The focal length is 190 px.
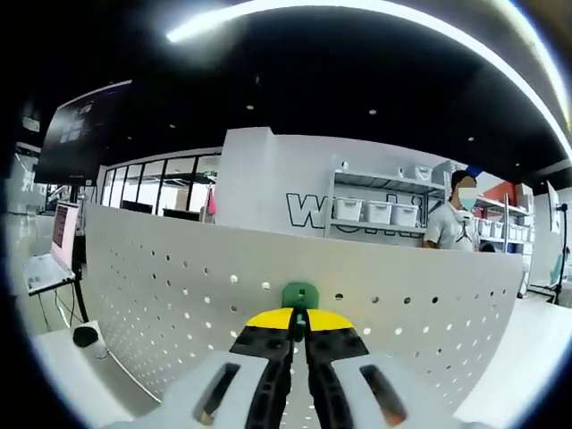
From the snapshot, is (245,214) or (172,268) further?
(245,214)

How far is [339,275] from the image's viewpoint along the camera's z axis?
0.388 feet

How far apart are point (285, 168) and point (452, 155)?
300.0 cm

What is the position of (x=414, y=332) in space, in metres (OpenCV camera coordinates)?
(0.090, 0.087, 0.105)

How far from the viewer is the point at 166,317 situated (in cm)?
14.4

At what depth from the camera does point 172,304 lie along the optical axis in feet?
0.466

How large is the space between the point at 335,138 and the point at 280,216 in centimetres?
145.1

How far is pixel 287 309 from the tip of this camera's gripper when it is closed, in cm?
3.0

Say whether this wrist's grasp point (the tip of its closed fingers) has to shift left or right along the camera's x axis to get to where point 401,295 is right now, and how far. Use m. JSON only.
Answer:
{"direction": "right", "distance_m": 0.062}

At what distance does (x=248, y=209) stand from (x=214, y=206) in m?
0.485

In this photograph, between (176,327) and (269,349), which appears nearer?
(269,349)

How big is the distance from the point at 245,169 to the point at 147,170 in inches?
143.24

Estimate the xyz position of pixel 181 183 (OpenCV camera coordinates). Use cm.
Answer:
(-254.5, -78.7, 362.6)

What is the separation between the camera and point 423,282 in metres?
0.107

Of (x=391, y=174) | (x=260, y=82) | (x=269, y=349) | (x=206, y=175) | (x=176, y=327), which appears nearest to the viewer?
(x=269, y=349)

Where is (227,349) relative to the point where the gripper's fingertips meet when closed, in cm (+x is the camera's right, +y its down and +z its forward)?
(-7.1, 5.9, 0.2)

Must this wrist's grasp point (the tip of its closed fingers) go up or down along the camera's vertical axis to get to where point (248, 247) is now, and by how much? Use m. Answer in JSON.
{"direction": "up", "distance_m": 0.035}

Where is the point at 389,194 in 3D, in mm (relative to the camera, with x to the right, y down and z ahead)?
(1335, -351, 2470)

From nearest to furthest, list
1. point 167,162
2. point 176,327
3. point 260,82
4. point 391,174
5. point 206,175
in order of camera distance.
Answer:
point 176,327 → point 260,82 → point 391,174 → point 206,175 → point 167,162

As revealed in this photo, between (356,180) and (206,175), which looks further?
(206,175)

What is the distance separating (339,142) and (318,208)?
3.495 feet

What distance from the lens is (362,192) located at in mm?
2487

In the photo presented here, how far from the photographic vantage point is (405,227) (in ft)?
6.299

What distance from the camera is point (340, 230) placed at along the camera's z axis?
96.21 inches

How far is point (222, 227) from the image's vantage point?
0.135 metres

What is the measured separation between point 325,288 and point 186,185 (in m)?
4.310

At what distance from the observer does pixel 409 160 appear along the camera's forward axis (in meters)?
2.454
